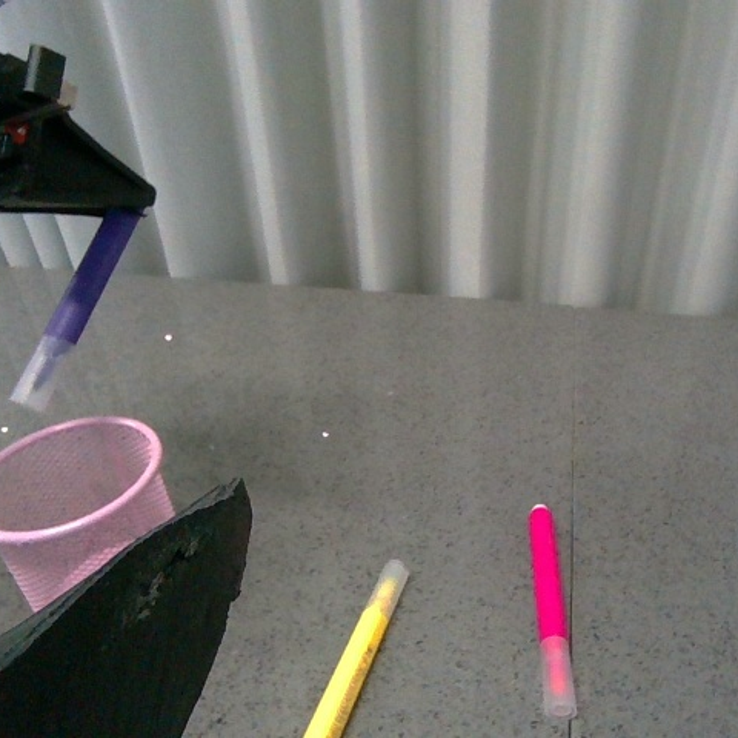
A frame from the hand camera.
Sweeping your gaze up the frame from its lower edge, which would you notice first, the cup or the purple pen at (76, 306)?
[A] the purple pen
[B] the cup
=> B
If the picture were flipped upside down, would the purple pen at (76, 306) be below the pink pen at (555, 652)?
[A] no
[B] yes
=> B
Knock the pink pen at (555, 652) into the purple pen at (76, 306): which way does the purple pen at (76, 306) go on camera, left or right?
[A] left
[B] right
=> A
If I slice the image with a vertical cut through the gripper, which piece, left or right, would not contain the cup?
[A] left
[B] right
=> B
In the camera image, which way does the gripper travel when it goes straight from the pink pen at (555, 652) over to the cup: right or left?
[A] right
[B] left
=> B
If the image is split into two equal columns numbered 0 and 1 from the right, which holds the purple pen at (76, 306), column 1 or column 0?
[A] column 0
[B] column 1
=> B
